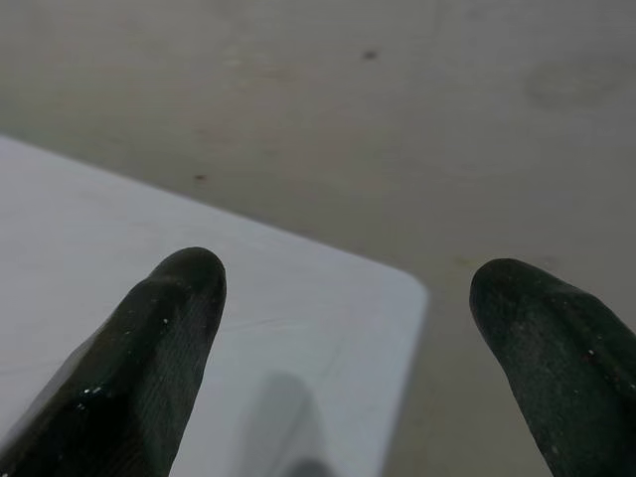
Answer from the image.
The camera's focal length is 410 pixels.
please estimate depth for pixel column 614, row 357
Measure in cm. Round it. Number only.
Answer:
6
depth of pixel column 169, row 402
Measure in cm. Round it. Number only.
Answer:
7
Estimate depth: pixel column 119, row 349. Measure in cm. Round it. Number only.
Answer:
6
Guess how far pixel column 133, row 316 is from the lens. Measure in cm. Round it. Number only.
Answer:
7
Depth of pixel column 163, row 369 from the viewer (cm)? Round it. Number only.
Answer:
7
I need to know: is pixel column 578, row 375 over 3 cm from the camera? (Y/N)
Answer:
Y
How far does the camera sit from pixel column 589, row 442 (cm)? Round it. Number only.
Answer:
6
